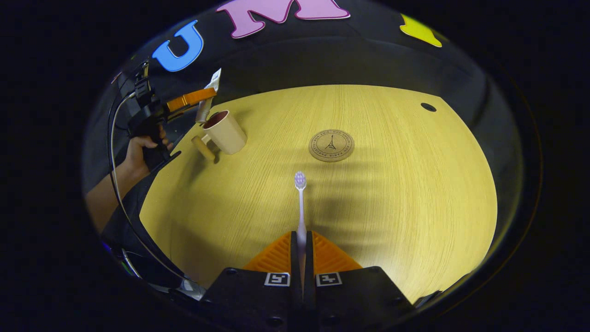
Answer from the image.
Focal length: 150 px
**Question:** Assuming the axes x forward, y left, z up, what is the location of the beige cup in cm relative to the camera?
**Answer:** [29.1, 16.4, 10.2]

